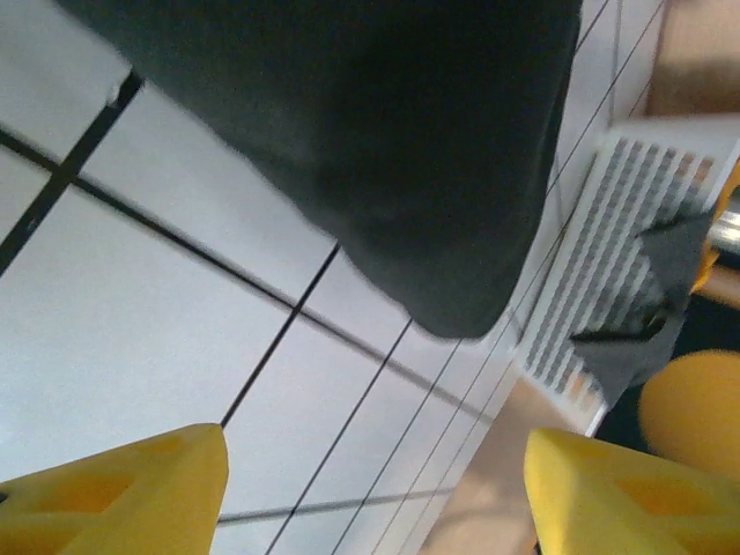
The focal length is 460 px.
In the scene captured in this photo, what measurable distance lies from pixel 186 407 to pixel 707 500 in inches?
5.86

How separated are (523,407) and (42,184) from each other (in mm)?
669

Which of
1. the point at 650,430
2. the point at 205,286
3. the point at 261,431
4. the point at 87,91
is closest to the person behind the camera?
the point at 87,91

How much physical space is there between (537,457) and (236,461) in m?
0.149

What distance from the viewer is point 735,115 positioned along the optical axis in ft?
1.612

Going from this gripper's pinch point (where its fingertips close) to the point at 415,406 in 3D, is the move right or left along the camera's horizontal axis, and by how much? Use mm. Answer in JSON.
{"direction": "right", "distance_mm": 35}

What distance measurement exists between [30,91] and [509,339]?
17.86 inches

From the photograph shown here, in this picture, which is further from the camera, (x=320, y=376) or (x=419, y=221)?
(x=320, y=376)

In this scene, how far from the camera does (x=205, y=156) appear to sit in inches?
4.97

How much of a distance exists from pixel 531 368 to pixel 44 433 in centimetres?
45.6

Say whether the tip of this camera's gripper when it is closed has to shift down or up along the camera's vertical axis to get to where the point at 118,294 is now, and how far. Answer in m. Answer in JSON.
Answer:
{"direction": "up", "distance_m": 0.030}

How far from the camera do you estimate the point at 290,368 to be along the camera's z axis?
0.654 ft

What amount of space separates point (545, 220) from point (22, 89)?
0.380 m

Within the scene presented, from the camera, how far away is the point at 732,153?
33.5cm

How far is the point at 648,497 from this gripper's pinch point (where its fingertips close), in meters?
0.048

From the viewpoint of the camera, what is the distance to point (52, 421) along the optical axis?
0.407 feet

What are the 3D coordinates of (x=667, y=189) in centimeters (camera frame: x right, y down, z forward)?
(24.8, -7.5, 37.4)

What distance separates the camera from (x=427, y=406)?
36.5 centimetres

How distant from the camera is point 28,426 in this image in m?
0.119

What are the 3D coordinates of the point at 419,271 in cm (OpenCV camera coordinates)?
(1.5, -0.3, 13.7)

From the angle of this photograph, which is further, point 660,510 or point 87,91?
point 87,91

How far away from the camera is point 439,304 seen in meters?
0.160

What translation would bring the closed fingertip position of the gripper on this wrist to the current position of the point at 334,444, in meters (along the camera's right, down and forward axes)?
(-0.021, 0.061, 0.171)

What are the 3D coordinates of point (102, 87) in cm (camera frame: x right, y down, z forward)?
(-5.9, -4.3, 10.0)

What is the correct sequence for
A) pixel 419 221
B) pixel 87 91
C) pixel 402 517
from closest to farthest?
pixel 87 91 < pixel 419 221 < pixel 402 517

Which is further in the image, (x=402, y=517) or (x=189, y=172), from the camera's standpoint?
(x=402, y=517)

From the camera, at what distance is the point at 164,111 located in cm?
11.3
